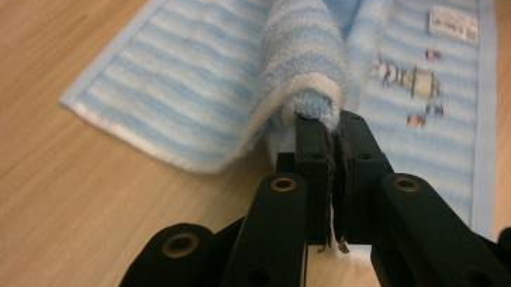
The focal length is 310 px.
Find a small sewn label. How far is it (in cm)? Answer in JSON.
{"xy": [452, 23], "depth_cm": 25.0}
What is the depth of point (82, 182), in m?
0.20
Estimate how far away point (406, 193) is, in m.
0.07
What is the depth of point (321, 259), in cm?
17.9
